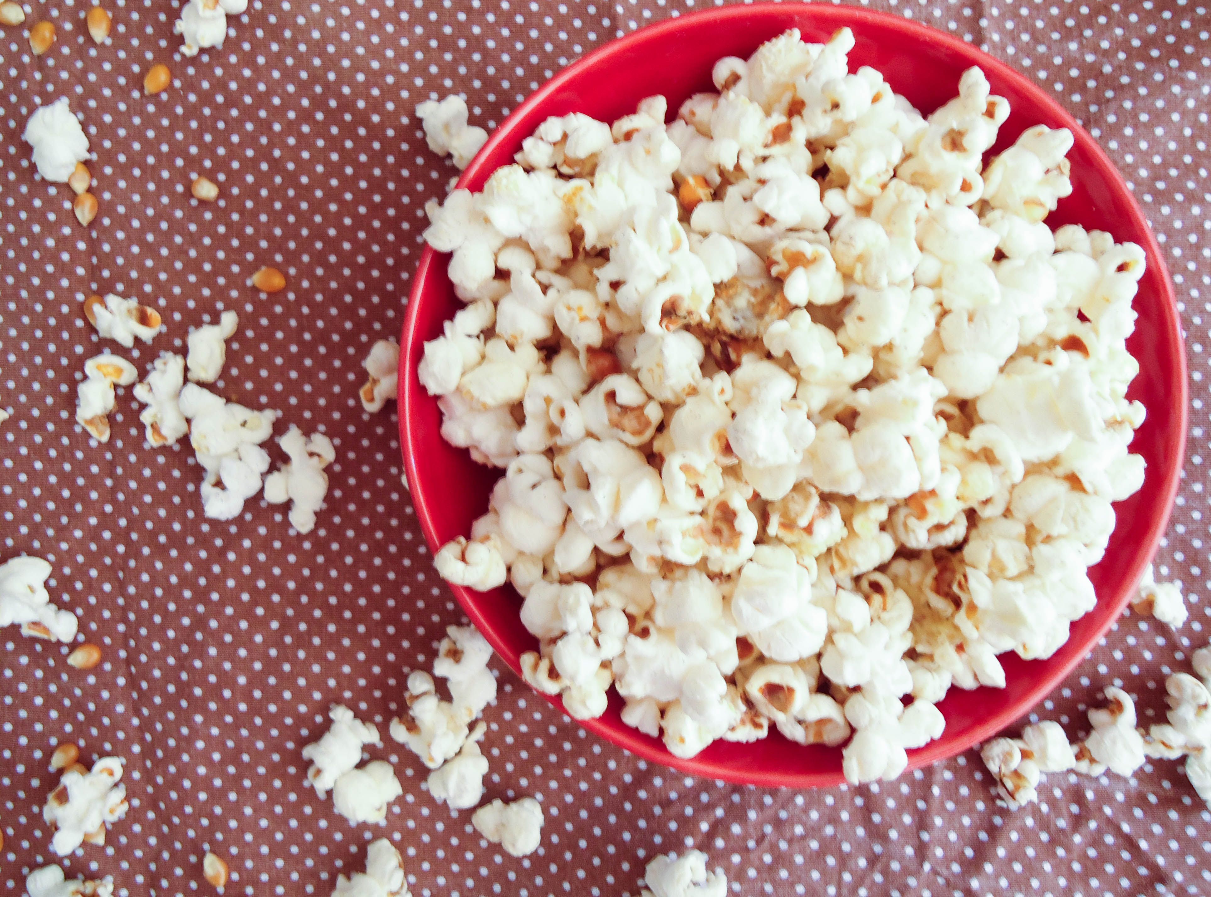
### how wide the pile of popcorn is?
about 0.17 metres

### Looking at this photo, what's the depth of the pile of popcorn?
about 0.24 metres

